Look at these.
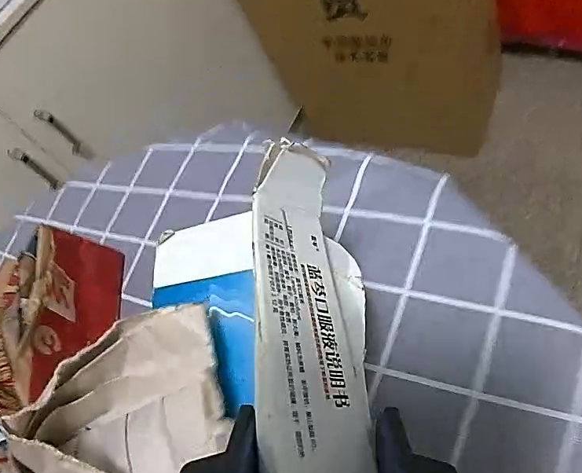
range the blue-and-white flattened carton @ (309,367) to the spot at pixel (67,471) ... 9.1 cm.
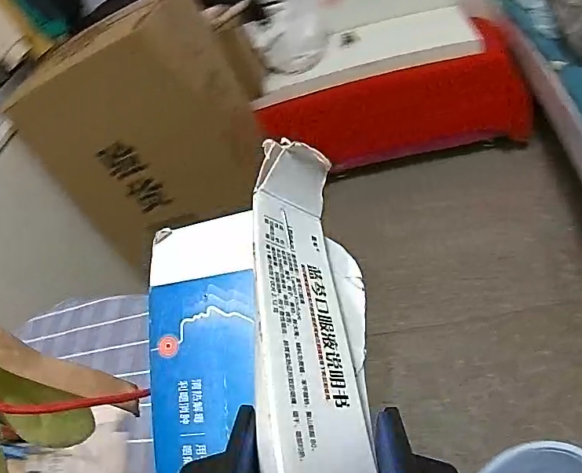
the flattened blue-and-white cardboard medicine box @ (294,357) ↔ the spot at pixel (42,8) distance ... 135.1 cm.
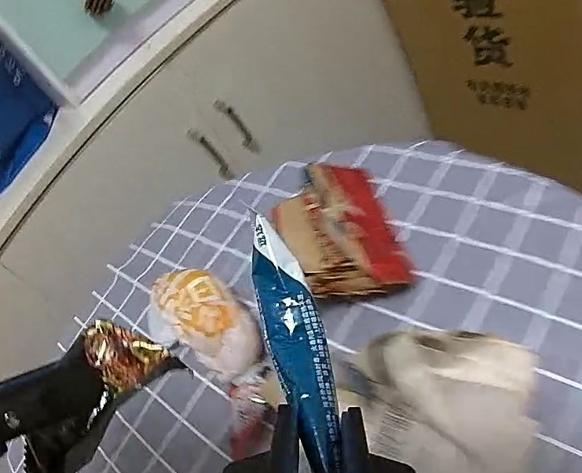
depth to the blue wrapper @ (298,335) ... 12.1 cm.
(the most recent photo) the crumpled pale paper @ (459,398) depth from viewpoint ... 22.4 cm.
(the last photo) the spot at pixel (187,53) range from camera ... 72.9 cm.
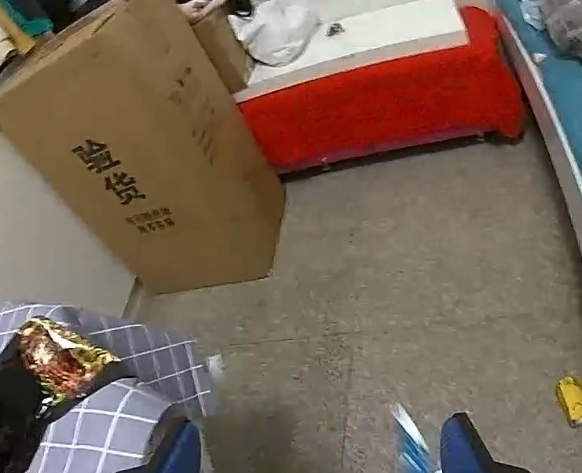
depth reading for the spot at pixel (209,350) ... 129.9 cm.
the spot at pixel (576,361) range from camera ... 86.4 cm.
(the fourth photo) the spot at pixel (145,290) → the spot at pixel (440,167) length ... 101.6 cm.
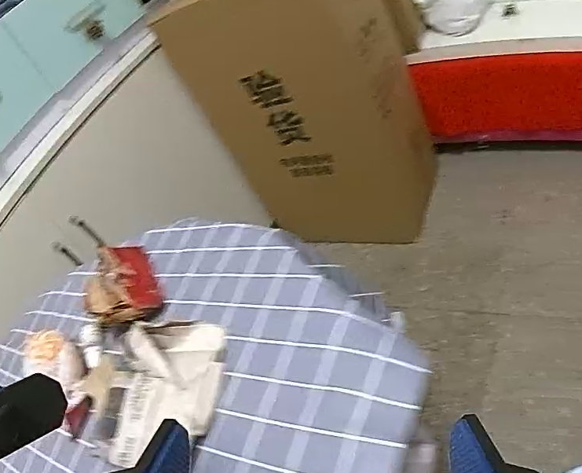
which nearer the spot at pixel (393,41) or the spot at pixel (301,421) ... The spot at pixel (301,421).
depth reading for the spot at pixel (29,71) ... 94.1 cm.
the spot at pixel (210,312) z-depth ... 45.0 cm.
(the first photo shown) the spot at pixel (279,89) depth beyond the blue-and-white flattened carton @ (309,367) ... 102.1 cm.
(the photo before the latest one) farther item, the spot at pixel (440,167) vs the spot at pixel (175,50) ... The spot at pixel (440,167).
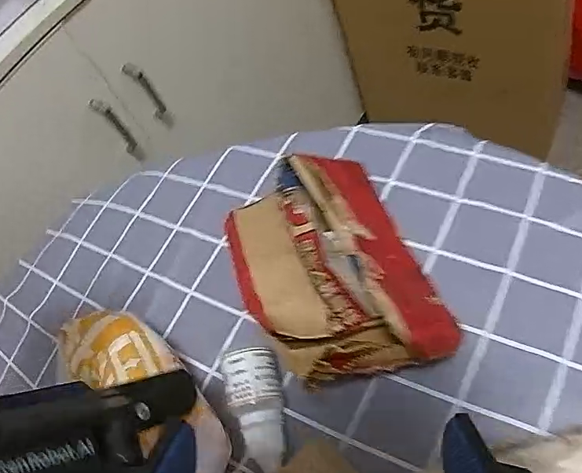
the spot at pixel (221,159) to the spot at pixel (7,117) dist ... 35.7 cm.
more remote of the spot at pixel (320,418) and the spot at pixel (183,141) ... The spot at pixel (183,141).
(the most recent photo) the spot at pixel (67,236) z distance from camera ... 33.5 cm.
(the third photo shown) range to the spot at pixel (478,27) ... 86.8 cm.
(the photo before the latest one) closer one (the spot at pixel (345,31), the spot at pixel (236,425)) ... The spot at pixel (236,425).
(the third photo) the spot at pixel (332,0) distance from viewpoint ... 89.6 cm.
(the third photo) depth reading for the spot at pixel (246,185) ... 46.3 cm.
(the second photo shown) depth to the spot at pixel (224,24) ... 126.1 cm.
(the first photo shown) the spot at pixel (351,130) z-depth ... 117.4 cm.
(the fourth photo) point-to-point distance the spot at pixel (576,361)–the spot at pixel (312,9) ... 129.4 cm.
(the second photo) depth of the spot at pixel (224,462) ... 9.2 cm.
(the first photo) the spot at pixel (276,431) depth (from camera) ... 10.3 cm.
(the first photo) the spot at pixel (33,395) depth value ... 18.1 cm.
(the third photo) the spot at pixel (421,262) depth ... 31.5 cm.
